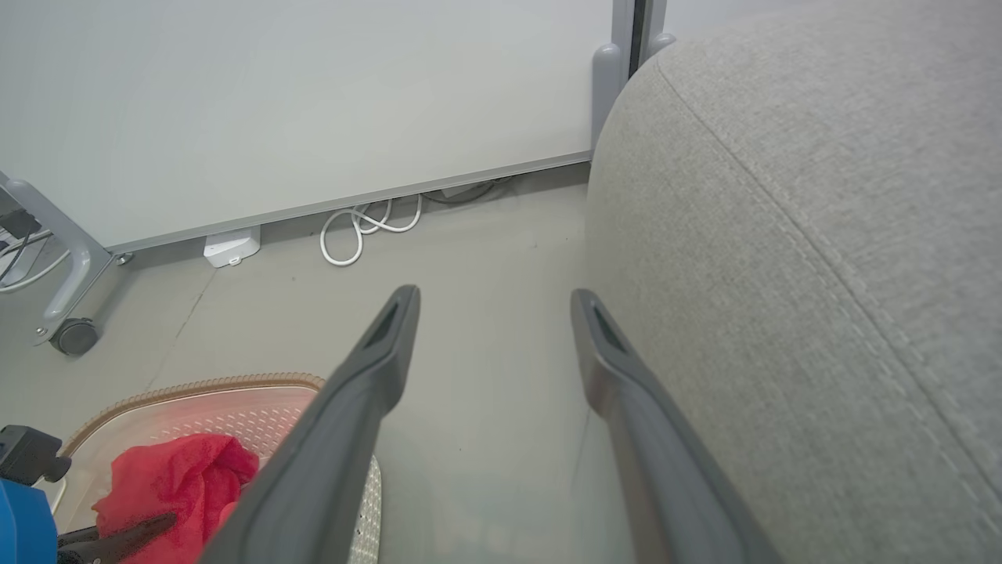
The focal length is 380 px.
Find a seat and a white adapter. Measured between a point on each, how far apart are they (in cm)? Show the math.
Seat: at (783, 236), depth: about 14.3 cm
White adapter: at (232, 244), depth: about 70.7 cm
Offset in the image plane: about 61.3 cm
Depth offset = 70.7 - 14.3 = 56.4 cm
Straight-line distance = sqrt(offset in the image plane^2 + depth offset^2) = sqrt(61.3^2 + 56.4^2) = 83.3 cm
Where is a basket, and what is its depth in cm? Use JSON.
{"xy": [236, 391], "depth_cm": 35.5}
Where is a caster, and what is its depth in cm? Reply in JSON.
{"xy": [74, 338], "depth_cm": 60.3}
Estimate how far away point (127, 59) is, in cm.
46.5
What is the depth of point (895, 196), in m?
0.125
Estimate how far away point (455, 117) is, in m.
0.577
